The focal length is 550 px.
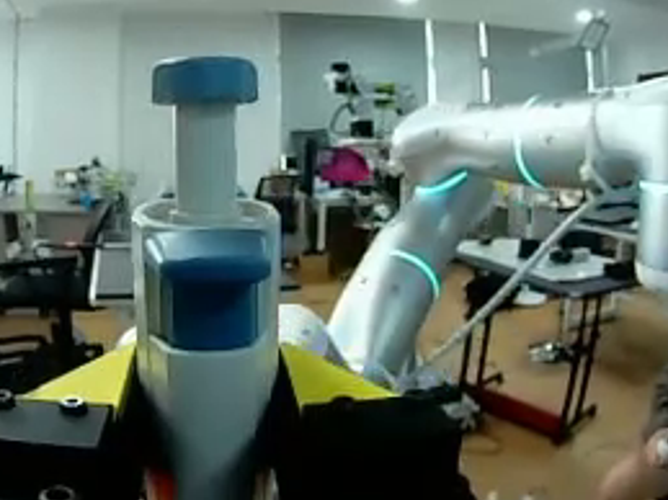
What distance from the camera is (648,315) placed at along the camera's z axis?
12.055 ft

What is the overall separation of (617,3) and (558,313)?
310.5 cm

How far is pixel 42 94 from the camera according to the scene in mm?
4314

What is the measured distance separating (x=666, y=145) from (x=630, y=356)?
124.57 inches

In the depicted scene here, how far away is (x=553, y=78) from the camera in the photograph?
19.628 feet

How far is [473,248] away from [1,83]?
4.270 meters

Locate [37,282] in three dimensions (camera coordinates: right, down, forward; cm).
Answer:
(-138.9, 19.8, 234.2)

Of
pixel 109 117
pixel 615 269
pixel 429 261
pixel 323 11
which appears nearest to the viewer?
pixel 429 261

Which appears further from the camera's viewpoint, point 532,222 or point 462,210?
point 532,222

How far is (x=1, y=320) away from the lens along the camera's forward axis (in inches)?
113.71

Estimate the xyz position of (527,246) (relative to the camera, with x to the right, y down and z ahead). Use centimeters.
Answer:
(91.2, 1.3, 247.2)

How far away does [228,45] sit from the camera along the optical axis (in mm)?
4823

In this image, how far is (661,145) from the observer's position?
393mm

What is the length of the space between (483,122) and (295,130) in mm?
4762

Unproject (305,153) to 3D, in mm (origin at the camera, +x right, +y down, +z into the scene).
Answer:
(-266, -923, 5202)

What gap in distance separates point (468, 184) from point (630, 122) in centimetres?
31.7

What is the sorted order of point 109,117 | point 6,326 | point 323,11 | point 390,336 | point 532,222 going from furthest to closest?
1. point 323,11
2. point 109,117
3. point 532,222
4. point 6,326
5. point 390,336

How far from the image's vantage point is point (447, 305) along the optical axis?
4.250 metres

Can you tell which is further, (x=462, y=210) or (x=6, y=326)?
(x=6, y=326)

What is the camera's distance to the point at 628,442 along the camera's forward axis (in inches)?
83.45

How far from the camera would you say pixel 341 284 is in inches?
188.06

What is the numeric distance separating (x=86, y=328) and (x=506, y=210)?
3629 millimetres

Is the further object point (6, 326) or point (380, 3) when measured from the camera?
point (380, 3)
